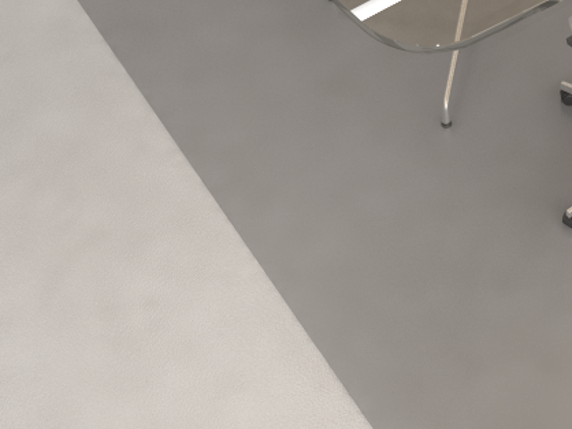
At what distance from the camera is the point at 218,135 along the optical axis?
11.7 feet

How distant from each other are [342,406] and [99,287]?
77 cm

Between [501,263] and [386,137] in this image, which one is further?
[386,137]

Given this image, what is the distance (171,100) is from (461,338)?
3.93 ft

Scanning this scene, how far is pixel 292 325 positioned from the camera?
315cm

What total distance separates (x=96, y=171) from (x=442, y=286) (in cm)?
109

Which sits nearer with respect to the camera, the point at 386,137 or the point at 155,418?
the point at 155,418

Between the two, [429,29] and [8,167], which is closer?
[429,29]

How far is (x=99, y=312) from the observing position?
3277 mm

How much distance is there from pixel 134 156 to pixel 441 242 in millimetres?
955

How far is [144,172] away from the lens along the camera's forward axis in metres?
3.53

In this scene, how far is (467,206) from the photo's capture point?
3.27 metres

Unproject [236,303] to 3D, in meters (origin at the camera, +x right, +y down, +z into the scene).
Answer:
(-0.13, 0.23, 3.22)

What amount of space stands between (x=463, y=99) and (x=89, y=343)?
1251 mm

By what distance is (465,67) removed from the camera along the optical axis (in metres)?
3.55

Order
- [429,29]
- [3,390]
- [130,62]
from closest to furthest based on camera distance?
[429,29], [3,390], [130,62]

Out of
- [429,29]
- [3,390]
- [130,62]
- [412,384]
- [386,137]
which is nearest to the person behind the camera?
[429,29]

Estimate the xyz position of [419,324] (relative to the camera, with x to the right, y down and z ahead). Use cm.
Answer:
(34, 28, 309)

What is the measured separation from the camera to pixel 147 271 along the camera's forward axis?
3.33 m

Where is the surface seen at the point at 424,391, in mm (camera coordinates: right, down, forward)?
(341, 432, 2979)

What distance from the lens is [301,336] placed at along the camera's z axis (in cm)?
313

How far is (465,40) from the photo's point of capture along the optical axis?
2.66 metres

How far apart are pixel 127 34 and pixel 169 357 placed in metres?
1.18
